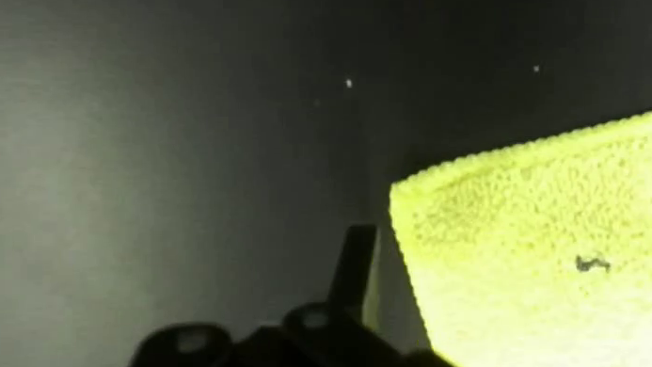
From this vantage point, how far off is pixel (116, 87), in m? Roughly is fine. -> Its depth is about 0.18 metres.
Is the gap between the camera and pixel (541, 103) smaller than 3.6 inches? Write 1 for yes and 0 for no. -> 0
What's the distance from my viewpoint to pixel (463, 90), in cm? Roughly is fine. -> About 16 centimetres.
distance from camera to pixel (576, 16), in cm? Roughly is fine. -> Estimated at 15 centimetres.
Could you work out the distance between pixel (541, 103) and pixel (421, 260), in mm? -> It's about 50 millimetres.
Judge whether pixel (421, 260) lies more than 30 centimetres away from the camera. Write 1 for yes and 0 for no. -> 0
